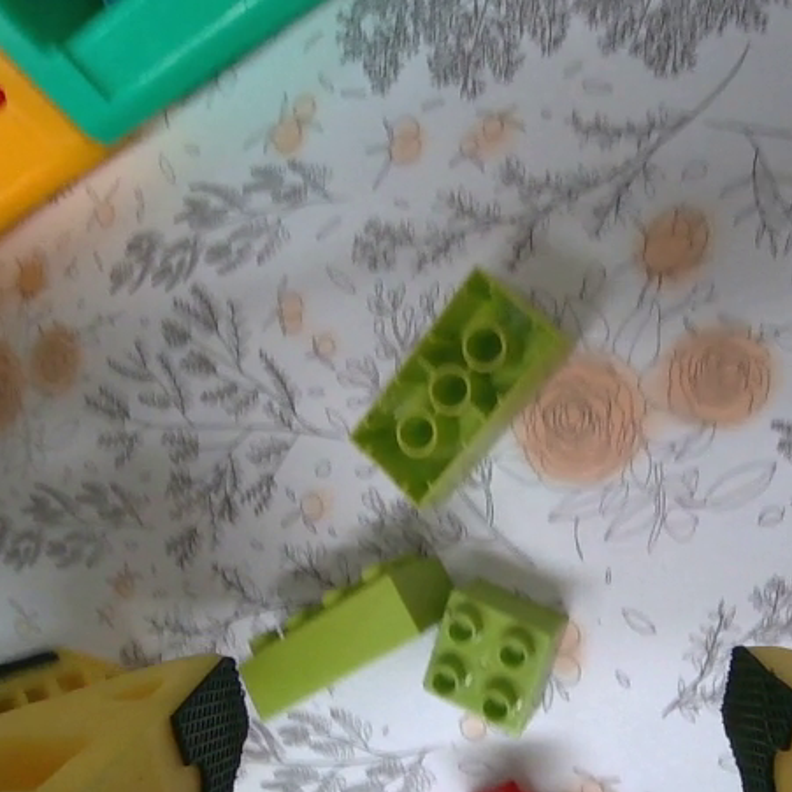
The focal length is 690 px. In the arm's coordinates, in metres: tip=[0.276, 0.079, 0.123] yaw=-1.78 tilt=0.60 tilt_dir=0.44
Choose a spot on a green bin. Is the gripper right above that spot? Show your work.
Green bin: pixel (137, 62)
Where the gripper would land: (629, 553)
Gap right in the image ≈ -0.143 m
Gap up in the image ≈ 0.155 m
Image right, in the arm's axes = (cos(yaw), sin(yaw)) = (cos(-1.78), sin(-1.78)) = (-0.208, -0.978)
Image up, in the arm's axes = (-sin(yaw), cos(yaw)) = (0.978, -0.208)
Move = gap right * image right + gap up * image up = -0.143 * (-0.208, -0.978) + 0.155 * (0.978, -0.208) = (0.181, 0.108) m
Goal = tip + move = (0.276, 0.079) + (0.181, 0.108) = (0.457, 0.187) m
Length of the move = sqrt(0.181^2 + 0.108^2) = 0.211 m
Lined up (within 0.02 m)? 0.211 >= 0.02, so no
